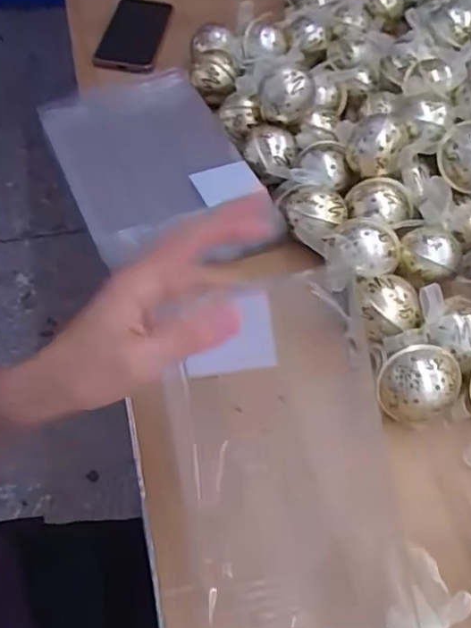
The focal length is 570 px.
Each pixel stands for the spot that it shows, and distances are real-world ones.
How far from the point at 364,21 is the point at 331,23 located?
40mm

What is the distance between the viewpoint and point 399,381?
1.328 feet

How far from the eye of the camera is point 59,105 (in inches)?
23.27

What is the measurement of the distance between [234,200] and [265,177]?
0.042 m

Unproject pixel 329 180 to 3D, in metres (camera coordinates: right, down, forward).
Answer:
(0.084, -0.119, 0.510)

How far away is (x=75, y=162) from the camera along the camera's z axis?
21.39 inches

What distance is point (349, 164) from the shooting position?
519mm

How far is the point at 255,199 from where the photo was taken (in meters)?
0.522

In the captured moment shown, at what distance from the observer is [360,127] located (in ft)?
1.632

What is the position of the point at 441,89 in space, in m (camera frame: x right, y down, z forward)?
(0.194, -0.211, 0.542)

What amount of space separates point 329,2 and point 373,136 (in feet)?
1.076

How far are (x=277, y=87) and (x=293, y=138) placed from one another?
49 millimetres

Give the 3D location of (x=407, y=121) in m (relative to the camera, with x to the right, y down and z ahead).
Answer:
(0.153, -0.172, 0.512)

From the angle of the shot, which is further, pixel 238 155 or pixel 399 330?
pixel 238 155

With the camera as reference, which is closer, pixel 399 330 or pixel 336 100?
pixel 399 330

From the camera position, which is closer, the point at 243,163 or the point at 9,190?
the point at 243,163

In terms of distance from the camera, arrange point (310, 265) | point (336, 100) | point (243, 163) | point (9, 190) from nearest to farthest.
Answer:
1. point (310, 265)
2. point (243, 163)
3. point (336, 100)
4. point (9, 190)

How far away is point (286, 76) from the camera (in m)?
0.515

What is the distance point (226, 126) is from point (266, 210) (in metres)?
0.120

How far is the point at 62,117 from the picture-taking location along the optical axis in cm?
57.8

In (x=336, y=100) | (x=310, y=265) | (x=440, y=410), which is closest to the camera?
(x=440, y=410)

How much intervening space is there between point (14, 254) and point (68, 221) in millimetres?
169

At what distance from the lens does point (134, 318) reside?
0.289m
